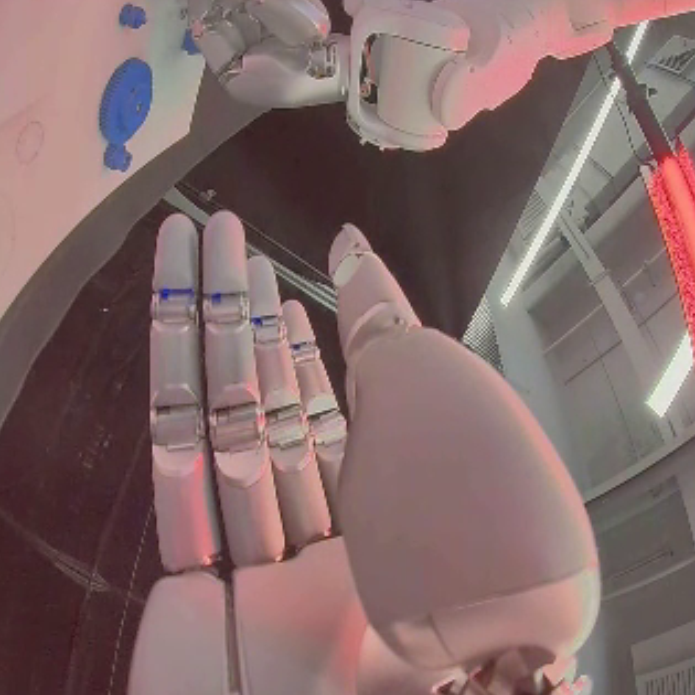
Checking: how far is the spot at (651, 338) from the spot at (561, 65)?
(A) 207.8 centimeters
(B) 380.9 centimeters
(A)
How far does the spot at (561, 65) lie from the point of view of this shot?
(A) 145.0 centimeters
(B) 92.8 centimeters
(B)
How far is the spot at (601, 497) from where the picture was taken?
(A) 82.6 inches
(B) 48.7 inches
(B)
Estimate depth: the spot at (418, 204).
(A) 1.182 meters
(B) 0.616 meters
(A)
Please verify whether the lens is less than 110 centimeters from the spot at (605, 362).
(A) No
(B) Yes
(A)
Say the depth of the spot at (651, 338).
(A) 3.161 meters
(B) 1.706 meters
(B)
